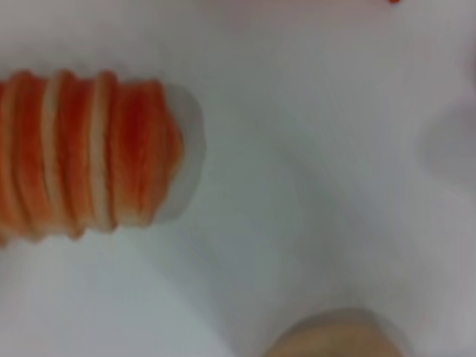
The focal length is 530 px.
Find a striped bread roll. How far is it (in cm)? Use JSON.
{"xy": [52, 161], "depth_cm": 17.4}
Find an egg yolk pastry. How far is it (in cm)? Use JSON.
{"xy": [334, 346], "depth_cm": 19.6}
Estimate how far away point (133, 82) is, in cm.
21.1
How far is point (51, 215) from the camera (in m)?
0.18
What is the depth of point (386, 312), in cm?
20.4
